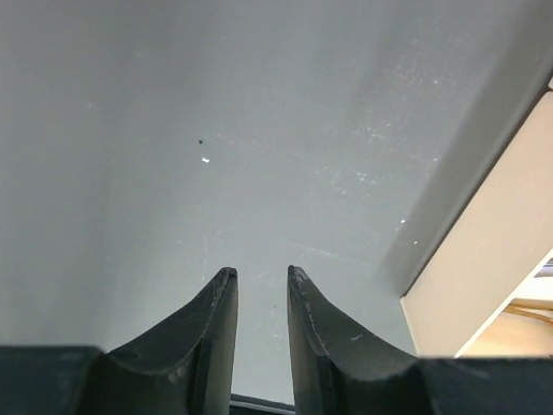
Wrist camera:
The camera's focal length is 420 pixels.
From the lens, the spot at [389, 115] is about 0.231 m away.
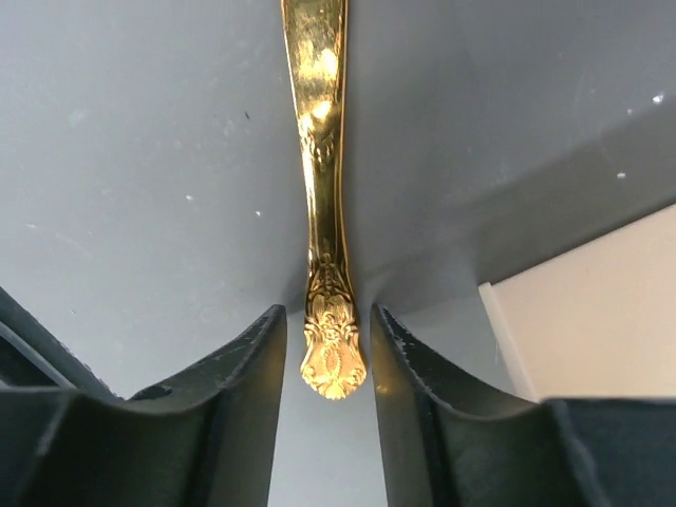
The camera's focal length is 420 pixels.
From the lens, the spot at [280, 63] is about 0.114 m away.
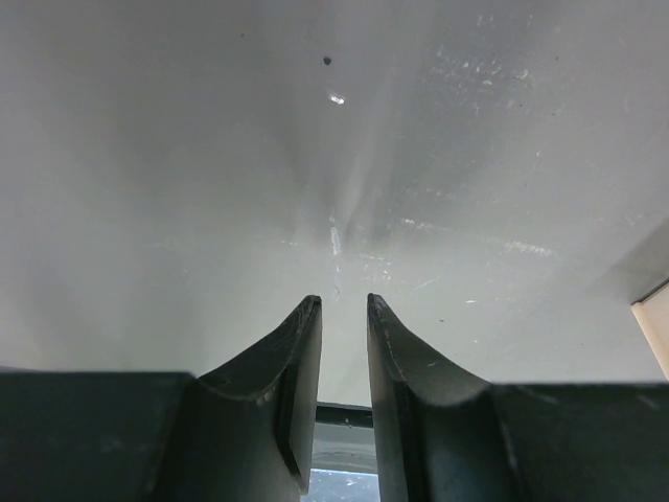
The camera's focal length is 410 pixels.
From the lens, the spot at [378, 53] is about 0.108 m away.
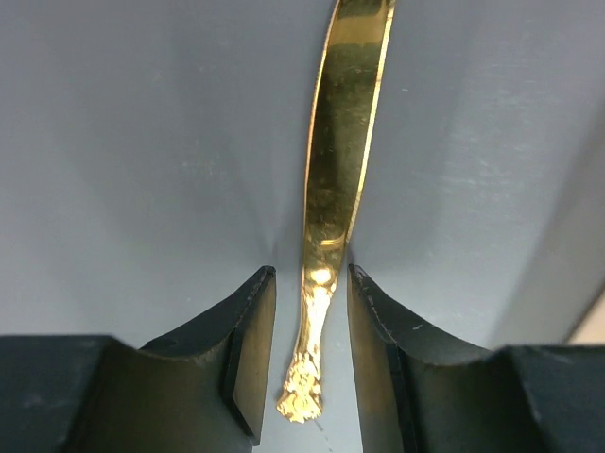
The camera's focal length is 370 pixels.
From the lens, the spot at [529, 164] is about 0.120 m away.
